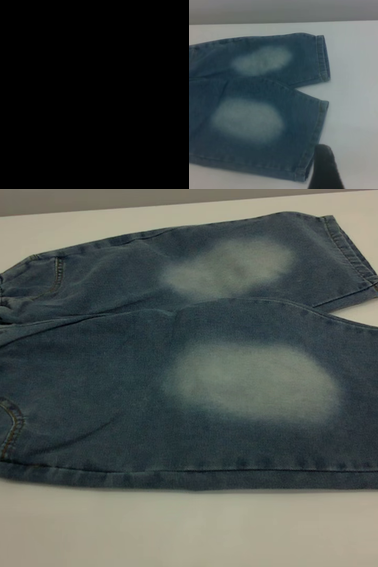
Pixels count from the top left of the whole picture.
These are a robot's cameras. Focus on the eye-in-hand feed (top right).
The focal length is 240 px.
farther one between point 214,67 and point 200,136:
point 214,67
closer: point 220,67 or the leg seen at 249,122:
the leg seen at 249,122
lens-to-point 243,88 distance:
57.6 centimeters
which farther point 292,108 vs point 271,183:
point 292,108
point 232,146 distance to camera:
48.3 centimeters
distance point 292,108 to point 243,88:
13.5 centimeters
